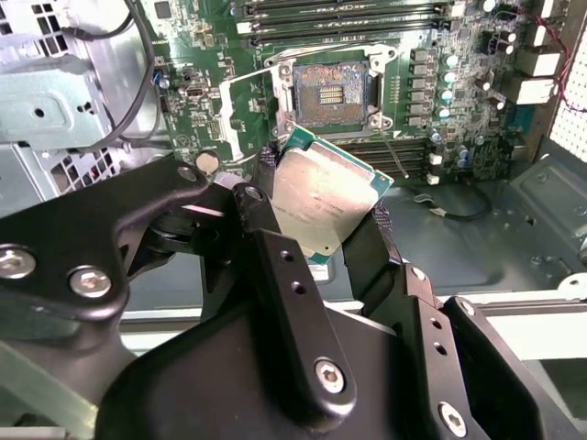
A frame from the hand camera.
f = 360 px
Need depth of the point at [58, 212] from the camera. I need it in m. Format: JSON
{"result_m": 0.072}
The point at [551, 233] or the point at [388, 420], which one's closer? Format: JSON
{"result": "point at [388, 420]"}
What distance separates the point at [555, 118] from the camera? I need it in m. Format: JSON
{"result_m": 0.267}
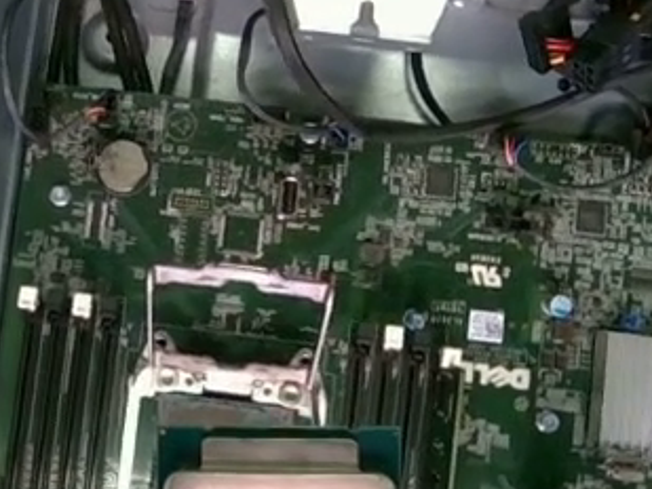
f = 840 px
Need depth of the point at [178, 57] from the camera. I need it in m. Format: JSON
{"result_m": 0.336}
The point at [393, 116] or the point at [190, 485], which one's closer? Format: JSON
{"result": "point at [190, 485]"}
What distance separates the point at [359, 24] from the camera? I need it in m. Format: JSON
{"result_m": 0.247}
